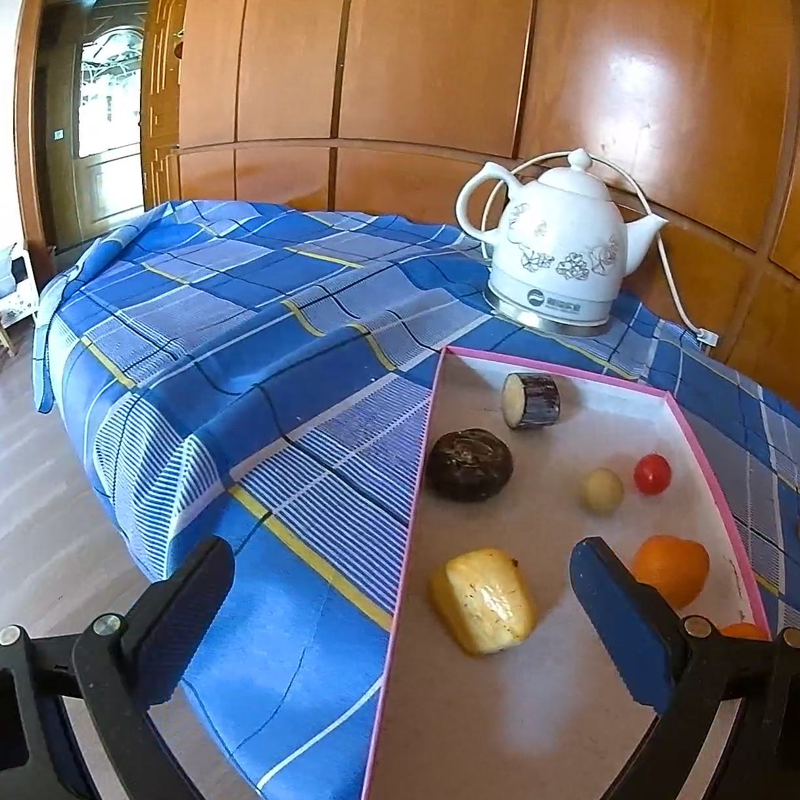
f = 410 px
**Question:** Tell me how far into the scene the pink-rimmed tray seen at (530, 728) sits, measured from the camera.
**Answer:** about 119 mm

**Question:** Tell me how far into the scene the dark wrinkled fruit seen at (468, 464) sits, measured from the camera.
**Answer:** about 201 mm

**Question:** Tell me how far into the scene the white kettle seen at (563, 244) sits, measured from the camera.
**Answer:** about 339 mm

